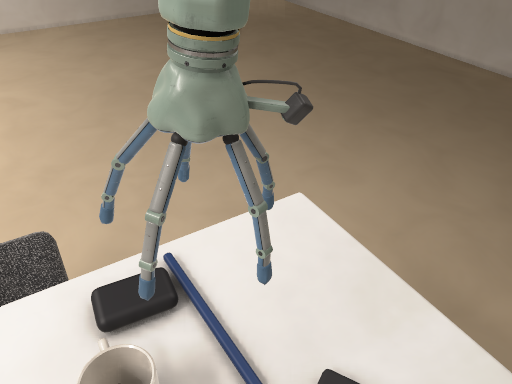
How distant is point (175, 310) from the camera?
630mm

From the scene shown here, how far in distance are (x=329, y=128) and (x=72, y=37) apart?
3051 mm

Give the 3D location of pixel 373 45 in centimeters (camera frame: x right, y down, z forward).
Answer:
(115.0, -143.4, 408.0)

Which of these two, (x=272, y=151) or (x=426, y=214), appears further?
(x=272, y=151)

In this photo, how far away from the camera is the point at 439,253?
1793 mm

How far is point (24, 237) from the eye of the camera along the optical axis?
3.548 ft

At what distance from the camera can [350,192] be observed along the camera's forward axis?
2.14m

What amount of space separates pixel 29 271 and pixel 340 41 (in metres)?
3.87

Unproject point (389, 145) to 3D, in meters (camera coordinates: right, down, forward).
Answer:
(0.810, -0.282, 2.529)

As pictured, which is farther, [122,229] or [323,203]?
[323,203]

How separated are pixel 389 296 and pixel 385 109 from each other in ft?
8.19

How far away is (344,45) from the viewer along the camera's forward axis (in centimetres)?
407.7

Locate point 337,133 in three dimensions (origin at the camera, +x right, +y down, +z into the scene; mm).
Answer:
(518, -372, 2648)

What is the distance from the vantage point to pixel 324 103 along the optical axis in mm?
3006

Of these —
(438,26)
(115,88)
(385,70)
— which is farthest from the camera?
(438,26)

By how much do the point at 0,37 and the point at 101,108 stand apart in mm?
2244

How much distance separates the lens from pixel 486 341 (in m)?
1.45

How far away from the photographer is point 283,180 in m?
2.23

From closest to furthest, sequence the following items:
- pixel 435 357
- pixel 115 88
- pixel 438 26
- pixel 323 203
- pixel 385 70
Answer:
1. pixel 435 357
2. pixel 323 203
3. pixel 115 88
4. pixel 385 70
5. pixel 438 26

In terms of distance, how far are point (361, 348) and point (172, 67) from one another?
451 mm

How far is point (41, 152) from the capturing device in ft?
8.04

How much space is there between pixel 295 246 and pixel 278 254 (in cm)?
3.7

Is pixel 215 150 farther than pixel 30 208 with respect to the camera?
Yes
